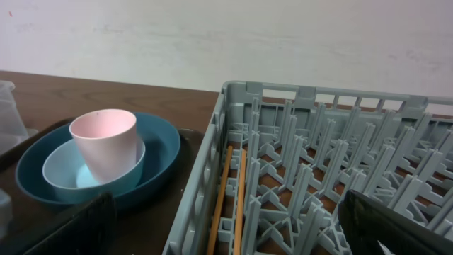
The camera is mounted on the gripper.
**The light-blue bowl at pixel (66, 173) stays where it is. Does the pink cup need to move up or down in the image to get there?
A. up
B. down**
B

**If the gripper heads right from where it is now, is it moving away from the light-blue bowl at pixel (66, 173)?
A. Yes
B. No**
A

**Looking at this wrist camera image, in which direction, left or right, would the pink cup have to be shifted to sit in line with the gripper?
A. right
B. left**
A

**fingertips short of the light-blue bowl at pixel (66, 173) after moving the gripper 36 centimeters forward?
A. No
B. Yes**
A

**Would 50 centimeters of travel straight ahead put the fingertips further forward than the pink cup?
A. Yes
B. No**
A

